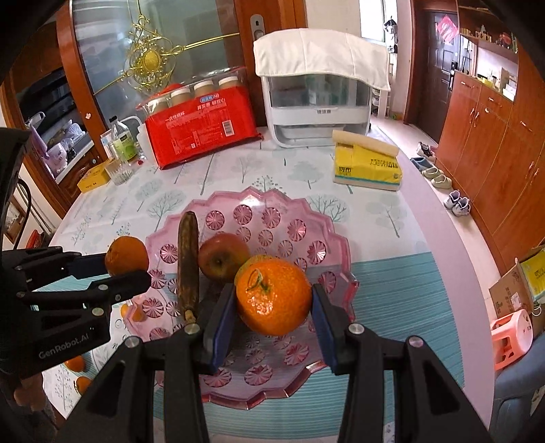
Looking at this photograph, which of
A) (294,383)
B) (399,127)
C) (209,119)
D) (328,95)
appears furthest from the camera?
(399,127)

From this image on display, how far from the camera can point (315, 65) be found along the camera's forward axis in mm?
302

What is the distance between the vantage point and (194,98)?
422 mm

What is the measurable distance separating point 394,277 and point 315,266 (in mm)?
125

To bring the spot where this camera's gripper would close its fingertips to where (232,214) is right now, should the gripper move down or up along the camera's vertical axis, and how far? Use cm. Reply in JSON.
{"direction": "up", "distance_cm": 6.6}

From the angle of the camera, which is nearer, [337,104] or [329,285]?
[329,285]

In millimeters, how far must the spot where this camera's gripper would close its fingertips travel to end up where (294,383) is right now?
91

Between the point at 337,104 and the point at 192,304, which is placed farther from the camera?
the point at 337,104

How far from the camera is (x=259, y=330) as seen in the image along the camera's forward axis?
0.330 feet

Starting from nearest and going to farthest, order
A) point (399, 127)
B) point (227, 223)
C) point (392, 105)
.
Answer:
1. point (227, 223)
2. point (399, 127)
3. point (392, 105)

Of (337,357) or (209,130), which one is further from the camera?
(209,130)

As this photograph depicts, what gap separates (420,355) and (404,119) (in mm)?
3390

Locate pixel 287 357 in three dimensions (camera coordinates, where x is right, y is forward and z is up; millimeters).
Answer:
(14, 180, -121)

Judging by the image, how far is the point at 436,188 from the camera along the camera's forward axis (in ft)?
4.645

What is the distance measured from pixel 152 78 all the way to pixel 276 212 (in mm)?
655

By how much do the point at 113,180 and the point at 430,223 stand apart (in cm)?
84.6

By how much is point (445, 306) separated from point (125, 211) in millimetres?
679

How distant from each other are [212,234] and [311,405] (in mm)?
267

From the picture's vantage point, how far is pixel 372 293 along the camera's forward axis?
0.820 ft

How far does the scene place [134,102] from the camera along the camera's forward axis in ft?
1.700

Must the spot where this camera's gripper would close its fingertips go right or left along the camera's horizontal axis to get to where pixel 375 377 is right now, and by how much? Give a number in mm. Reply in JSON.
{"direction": "right", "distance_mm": 30}

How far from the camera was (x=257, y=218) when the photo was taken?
302mm

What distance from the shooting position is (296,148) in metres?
0.492

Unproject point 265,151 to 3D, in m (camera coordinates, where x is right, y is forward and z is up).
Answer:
(-0.020, 0.497, 0.210)

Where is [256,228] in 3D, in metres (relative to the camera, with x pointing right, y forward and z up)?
(-0.025, 0.303, 0.009)

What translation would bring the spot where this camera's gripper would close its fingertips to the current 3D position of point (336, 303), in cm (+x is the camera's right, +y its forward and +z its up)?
(6.3, 6.7, -3.4)

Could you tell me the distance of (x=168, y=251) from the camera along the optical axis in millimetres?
273
